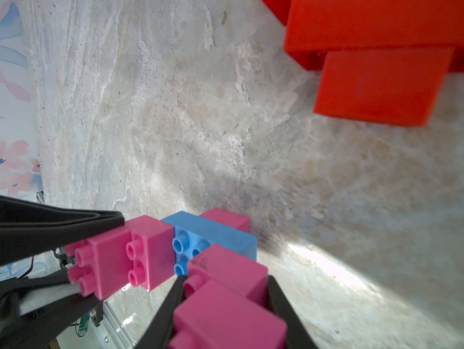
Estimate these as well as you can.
Q: Moving the red stepped lego assembly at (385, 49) toward the small pink brick at (237, 221): is that a move to the left or to the right in this view?
A: left
Q: The longer blue brick at (199, 233) stays put while the red stepped lego assembly is moved to it. Is that move closer to the camera or farther from the camera?
A: farther
Q: Is the longer blue brick at (199, 233) to the right of the gripper? True or false?
A: false
Q: If someone dragged the red stepped lego assembly to the small pink brick at (237, 221), would that drag bring the object closer to the camera or farther from it?
A: farther
Q: is the red stepped lego assembly down or up from the small pink brick at (237, 221) in the photo? one word answer
A: up
